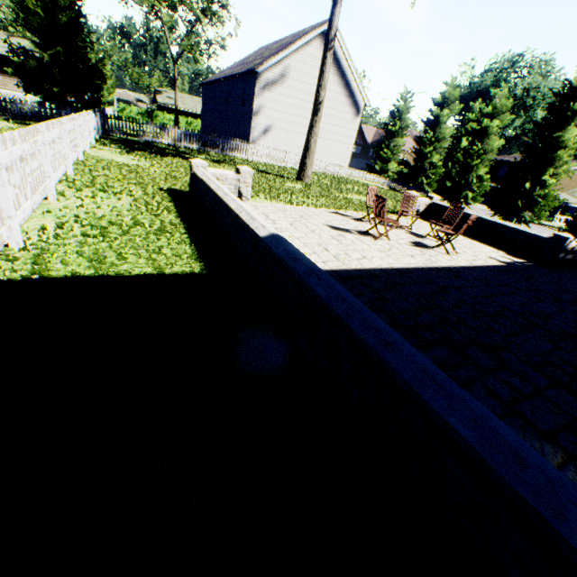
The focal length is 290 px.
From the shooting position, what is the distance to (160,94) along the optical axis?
148 feet

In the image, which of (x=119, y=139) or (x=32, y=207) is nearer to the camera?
(x=32, y=207)

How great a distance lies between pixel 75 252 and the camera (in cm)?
424

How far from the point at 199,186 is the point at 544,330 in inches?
307

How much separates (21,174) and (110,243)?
5.45 feet

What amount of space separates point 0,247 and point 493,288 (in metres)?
8.50

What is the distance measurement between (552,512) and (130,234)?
600cm

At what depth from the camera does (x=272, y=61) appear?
2083 cm

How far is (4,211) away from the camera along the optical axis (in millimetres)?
3770

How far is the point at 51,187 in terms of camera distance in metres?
5.93

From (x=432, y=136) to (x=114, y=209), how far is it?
3346cm

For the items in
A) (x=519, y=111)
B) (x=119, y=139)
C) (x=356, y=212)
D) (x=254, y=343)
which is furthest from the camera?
(x=519, y=111)

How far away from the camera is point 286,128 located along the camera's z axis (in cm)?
2400

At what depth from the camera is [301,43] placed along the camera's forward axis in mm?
21047

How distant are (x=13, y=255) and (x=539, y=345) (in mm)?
7497

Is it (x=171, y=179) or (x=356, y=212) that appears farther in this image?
(x=356, y=212)

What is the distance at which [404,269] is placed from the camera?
626 cm

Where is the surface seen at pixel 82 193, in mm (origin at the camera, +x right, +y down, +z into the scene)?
(-4826, -2228, 6758)

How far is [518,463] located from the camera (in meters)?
1.42

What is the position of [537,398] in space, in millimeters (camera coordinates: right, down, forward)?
(2773, 1218, 3209)

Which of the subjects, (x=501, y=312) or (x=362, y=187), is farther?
(x=362, y=187)

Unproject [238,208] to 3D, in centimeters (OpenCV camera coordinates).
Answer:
(-85, -136, 491)

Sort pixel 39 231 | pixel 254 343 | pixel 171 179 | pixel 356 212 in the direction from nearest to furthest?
pixel 254 343 → pixel 39 231 → pixel 171 179 → pixel 356 212
